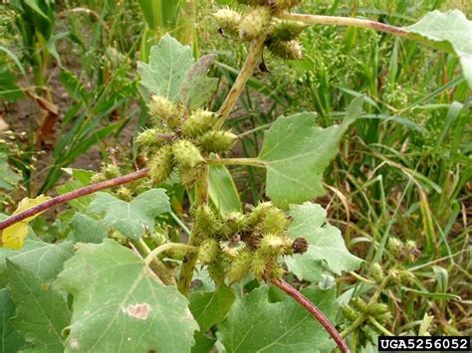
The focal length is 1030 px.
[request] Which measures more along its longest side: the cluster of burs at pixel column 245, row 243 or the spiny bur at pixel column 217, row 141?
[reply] the cluster of burs
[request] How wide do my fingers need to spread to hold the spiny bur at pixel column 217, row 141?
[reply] ~1.1 cm
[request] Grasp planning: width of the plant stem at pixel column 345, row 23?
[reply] ~0.4 cm
